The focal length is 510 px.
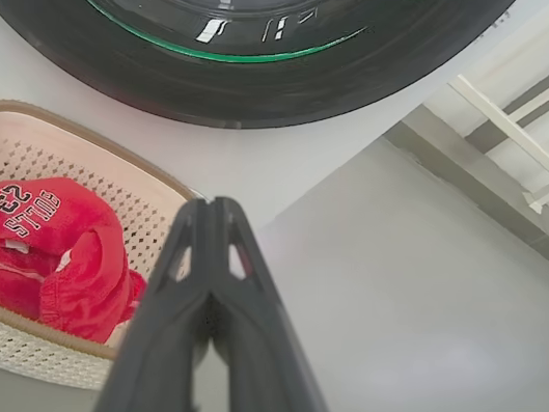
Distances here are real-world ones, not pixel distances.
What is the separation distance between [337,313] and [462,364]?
34.8 centimetres

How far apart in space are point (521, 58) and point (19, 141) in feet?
5.051

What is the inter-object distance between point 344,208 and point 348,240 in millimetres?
86

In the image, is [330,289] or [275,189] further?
[330,289]

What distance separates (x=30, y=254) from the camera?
18.13 inches

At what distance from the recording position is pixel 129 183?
567 millimetres

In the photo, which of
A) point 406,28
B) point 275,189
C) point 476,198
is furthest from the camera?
point 476,198

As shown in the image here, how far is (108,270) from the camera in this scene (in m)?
0.430

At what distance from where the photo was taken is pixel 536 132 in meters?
1.821

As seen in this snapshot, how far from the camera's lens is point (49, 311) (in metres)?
0.397

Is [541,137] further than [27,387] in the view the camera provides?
Yes

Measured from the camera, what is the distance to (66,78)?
1.573 ft

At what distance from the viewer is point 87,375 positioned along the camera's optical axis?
44.9 centimetres

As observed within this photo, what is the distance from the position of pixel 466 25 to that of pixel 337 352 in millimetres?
569

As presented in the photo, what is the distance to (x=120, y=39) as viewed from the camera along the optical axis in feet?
1.347

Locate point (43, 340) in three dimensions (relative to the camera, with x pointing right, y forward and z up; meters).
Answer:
(-0.175, 0.385, -0.103)

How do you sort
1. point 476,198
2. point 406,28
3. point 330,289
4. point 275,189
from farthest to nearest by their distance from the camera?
point 476,198, point 330,289, point 275,189, point 406,28

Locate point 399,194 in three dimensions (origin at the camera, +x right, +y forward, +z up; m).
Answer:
(0.312, 1.369, 0.030)

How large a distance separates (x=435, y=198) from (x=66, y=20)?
1.303 metres

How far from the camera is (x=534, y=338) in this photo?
4.665 feet

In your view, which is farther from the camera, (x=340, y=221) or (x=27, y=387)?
(x=340, y=221)

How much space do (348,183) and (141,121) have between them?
0.747 metres

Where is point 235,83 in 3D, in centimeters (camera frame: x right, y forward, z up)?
(-3.5, 44.3, 10.6)
